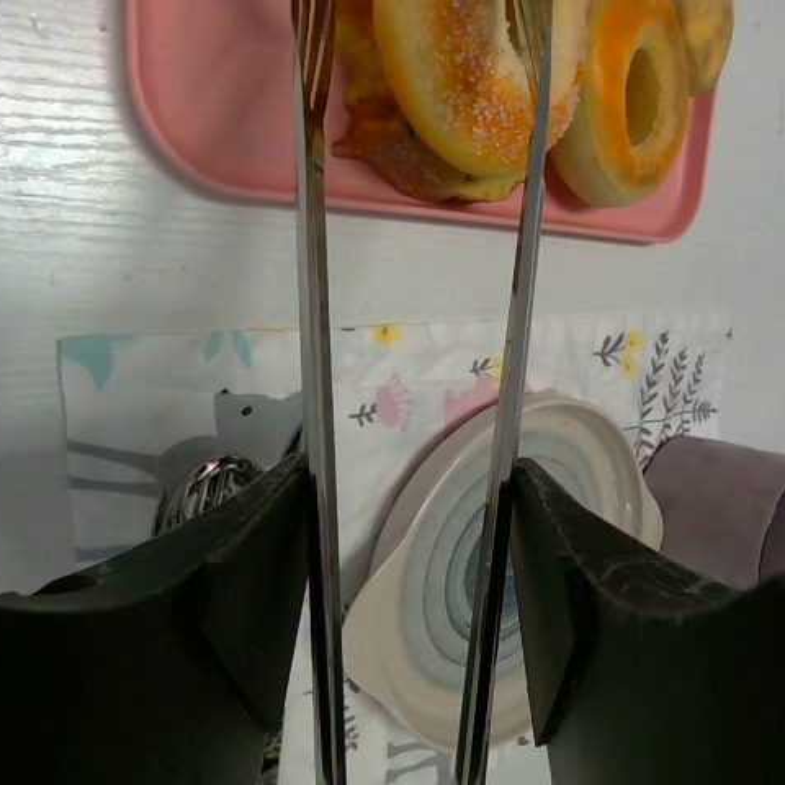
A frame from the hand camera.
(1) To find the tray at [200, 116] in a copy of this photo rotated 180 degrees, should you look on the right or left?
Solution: right
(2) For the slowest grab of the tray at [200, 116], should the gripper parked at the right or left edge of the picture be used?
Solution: right
